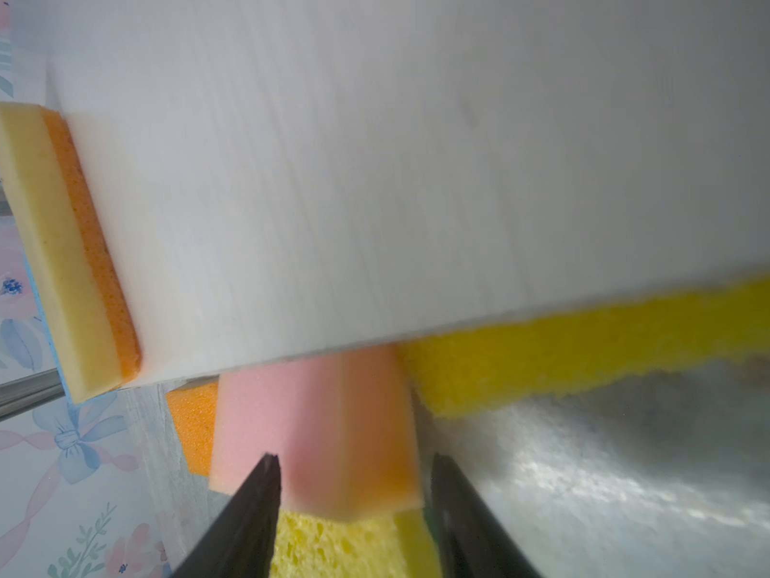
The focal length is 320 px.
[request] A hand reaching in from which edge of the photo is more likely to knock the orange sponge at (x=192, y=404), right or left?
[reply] Left.
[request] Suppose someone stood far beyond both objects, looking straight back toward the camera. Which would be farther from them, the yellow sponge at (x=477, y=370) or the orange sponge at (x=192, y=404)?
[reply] The yellow sponge.
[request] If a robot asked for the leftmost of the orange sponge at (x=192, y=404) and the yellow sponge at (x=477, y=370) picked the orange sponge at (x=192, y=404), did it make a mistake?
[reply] No.
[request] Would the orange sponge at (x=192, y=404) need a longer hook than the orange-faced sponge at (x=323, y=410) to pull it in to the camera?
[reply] Yes.
